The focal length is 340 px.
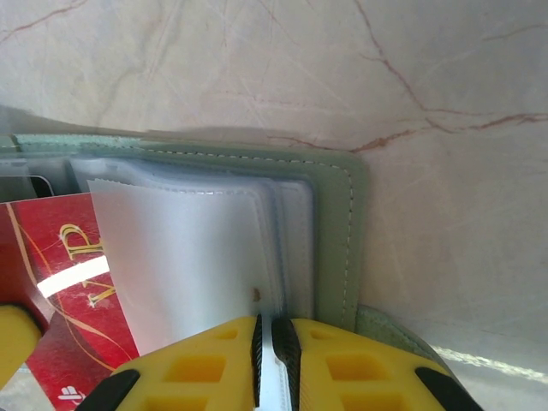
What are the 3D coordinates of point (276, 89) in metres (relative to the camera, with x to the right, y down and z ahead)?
(0.001, -0.024, 0.070)

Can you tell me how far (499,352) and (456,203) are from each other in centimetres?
3.9

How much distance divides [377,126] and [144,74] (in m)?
0.056

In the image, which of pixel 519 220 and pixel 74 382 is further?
pixel 74 382

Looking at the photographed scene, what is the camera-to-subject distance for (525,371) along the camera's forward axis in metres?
0.077

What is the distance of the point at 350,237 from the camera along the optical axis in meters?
0.077

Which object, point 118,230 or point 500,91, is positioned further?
point 118,230

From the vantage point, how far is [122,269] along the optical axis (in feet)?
0.322

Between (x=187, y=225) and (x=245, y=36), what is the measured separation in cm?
4.5

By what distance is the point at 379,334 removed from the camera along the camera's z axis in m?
0.084

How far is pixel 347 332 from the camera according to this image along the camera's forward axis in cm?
7.7

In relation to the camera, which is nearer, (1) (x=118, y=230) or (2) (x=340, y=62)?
(2) (x=340, y=62)

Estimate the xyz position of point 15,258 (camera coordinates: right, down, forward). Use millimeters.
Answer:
(-75, 15, 98)

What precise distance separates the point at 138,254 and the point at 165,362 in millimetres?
36

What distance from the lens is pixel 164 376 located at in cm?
6.4

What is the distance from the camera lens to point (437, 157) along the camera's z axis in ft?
0.210

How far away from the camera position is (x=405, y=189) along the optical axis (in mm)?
69
